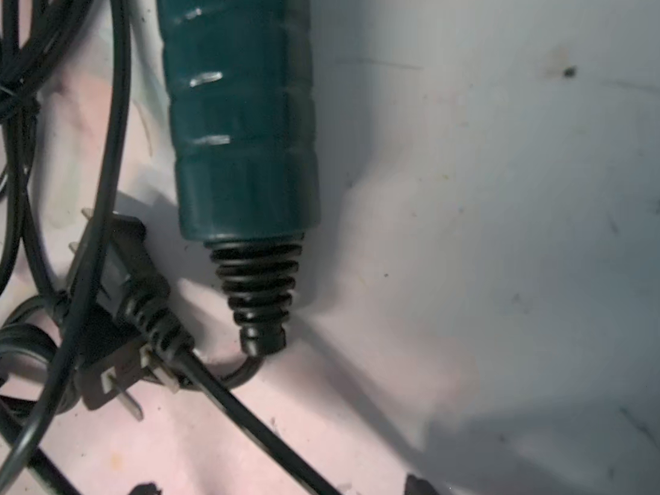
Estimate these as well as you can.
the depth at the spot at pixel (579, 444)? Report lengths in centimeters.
Approximately 9.7 centimeters.

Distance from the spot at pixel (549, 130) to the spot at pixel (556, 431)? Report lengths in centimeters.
Approximately 6.2 centimeters.

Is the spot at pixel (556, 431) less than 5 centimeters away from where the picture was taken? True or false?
False.

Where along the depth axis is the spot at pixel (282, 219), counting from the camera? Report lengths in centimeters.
Approximately 8.1 centimeters.

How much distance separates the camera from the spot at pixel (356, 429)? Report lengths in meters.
Approximately 0.110 meters.

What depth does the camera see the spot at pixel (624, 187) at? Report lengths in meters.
Approximately 0.093 meters.

